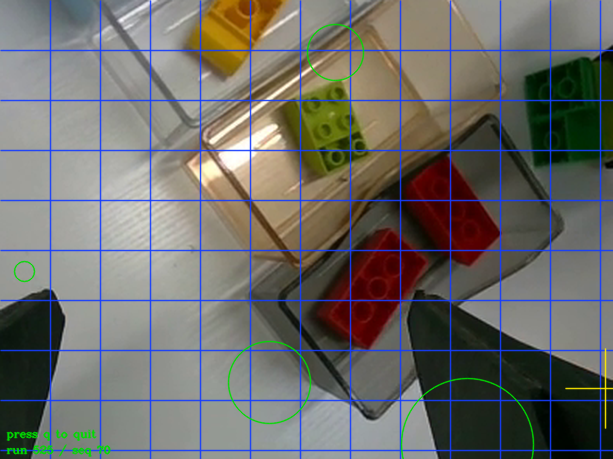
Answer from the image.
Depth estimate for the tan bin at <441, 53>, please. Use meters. 0.357 m.
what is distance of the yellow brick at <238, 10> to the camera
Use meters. 0.324 m.
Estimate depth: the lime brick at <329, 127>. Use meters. 0.343 m.
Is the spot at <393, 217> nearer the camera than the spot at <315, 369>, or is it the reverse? The spot at <315, 369>.
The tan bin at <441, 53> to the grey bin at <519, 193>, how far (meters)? 0.092 m.
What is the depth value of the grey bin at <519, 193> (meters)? 0.355 m.
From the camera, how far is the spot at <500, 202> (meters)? 0.372 m.
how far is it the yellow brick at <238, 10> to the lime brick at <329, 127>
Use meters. 0.081 m.
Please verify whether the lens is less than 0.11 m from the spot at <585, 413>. Yes.
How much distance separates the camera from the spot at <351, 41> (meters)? 0.378 m.
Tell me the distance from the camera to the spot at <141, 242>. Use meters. 0.323 m.
